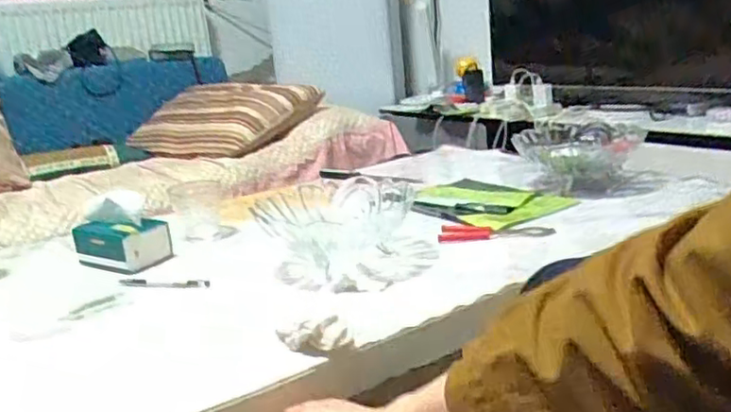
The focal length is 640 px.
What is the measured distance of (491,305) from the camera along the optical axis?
0.697m

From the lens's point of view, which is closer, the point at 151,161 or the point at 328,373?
the point at 328,373

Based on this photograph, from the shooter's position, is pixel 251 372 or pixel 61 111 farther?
pixel 61 111

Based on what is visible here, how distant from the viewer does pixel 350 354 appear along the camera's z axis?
630mm

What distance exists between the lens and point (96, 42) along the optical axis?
8.621 feet

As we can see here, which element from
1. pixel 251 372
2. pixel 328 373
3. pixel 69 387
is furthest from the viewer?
pixel 251 372

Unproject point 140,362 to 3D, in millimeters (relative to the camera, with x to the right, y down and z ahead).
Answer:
(-282, 196, 807)

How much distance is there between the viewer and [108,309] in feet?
2.690

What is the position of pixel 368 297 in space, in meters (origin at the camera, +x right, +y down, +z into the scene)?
(0.004, 0.113, 0.795)

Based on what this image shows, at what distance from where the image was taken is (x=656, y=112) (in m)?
1.703

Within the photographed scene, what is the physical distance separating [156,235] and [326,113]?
1.075m

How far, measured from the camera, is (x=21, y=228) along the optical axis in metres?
1.523

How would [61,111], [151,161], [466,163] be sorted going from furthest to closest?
[61,111], [151,161], [466,163]

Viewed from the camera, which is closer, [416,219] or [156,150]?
[416,219]

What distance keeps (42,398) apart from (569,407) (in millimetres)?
637

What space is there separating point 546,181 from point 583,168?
0.395ft

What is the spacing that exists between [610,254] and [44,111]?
270.0 cm

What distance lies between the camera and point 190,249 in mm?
1047

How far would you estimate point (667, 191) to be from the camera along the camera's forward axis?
1.071 m

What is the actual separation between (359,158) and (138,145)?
0.849m

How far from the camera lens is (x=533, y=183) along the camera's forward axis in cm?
121.2

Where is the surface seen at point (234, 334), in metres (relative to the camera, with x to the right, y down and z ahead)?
(-0.174, 0.170, 0.856)

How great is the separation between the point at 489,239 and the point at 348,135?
3.596ft
